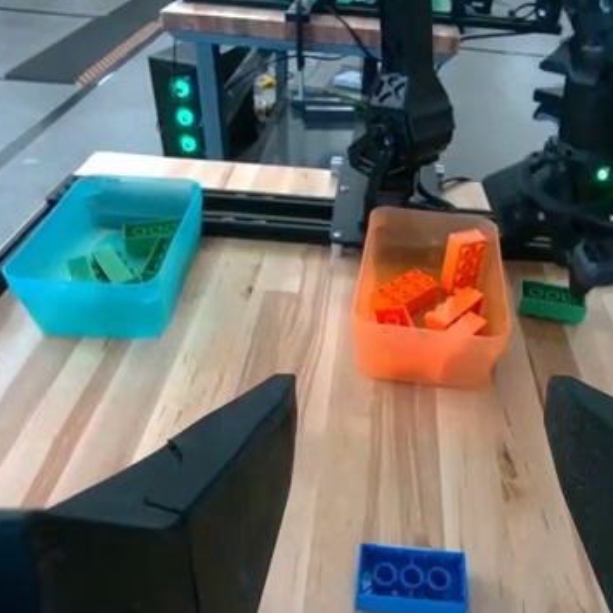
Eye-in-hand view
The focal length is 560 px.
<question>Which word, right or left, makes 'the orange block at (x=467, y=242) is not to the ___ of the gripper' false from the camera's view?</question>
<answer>Right</answer>
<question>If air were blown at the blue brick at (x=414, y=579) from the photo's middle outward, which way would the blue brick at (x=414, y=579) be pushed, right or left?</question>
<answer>Right</answer>
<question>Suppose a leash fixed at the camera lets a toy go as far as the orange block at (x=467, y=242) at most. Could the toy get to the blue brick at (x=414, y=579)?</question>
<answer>Yes</answer>
